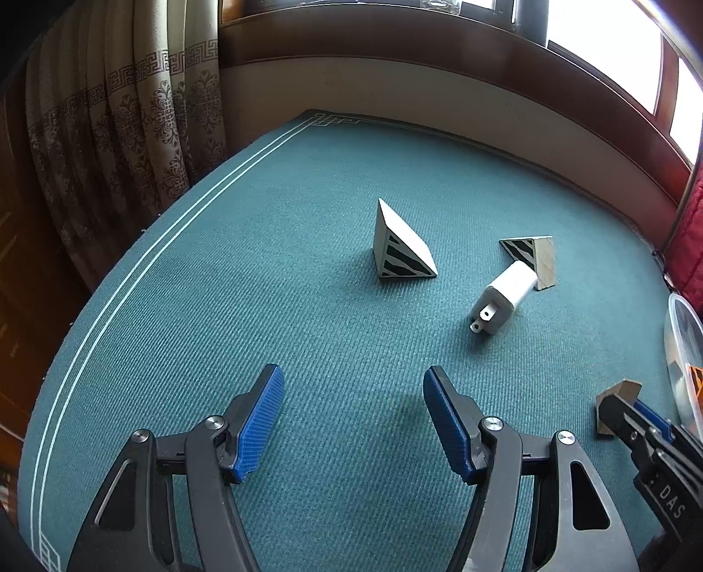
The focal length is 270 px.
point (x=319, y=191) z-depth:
23.5 cm
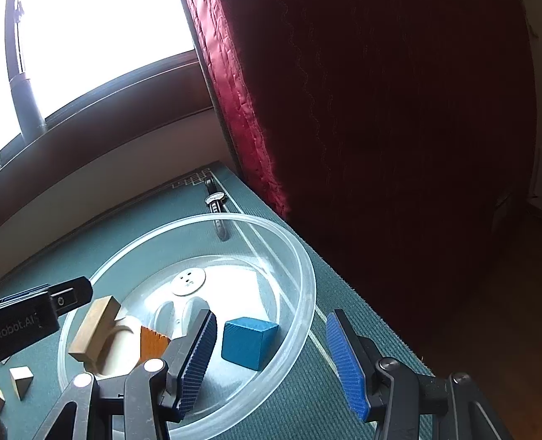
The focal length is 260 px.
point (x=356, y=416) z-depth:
10.5 cm
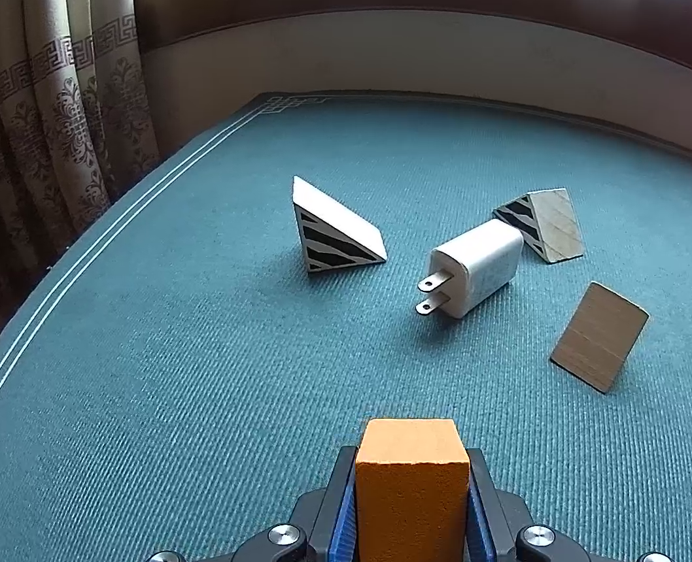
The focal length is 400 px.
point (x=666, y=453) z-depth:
10.8 cm
